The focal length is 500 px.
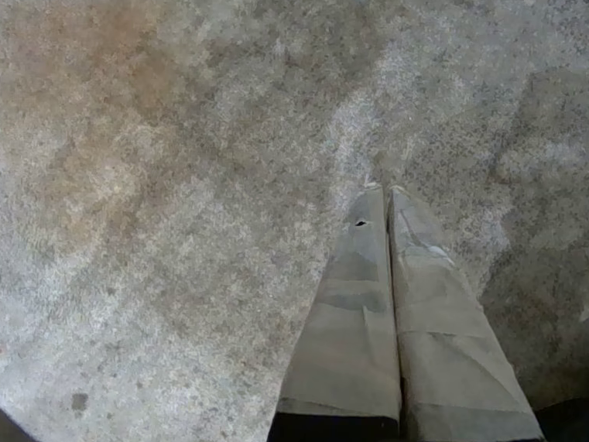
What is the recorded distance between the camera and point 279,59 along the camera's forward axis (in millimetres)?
527

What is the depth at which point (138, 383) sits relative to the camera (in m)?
0.579

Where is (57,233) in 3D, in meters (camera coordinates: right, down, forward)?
(-0.259, 0.014, 0.573)

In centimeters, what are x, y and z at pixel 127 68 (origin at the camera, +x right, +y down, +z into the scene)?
(-17.5, -16.1, 54.7)

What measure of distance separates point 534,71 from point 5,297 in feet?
2.053

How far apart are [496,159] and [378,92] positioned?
0.142 meters

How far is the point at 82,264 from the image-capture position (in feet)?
1.880

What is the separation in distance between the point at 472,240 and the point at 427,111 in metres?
0.144

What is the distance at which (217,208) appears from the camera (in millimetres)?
549

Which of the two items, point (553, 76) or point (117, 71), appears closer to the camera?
point (553, 76)

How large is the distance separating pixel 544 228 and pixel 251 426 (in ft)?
1.283

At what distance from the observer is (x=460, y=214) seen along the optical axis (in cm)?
51.9

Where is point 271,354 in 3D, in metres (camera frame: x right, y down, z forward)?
(-0.025, 0.149, 0.557)

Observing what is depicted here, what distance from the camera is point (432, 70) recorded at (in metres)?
0.509

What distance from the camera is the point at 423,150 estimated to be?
0.518 metres

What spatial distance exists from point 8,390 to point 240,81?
0.441 metres

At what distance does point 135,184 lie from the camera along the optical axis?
1.829ft

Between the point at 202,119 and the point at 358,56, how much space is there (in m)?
0.177

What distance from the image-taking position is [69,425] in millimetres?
594
